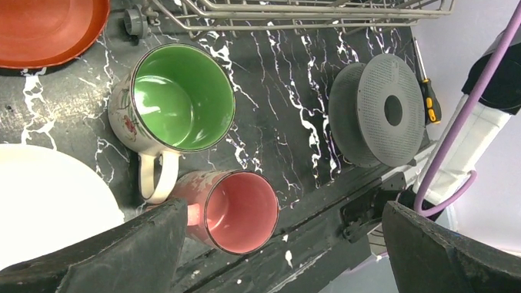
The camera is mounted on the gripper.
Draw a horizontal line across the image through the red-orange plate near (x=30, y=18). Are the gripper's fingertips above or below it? Below.
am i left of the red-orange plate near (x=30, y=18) Nope.
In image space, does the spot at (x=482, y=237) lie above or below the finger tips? Below.
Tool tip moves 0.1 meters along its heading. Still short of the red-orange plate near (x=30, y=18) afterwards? Yep.
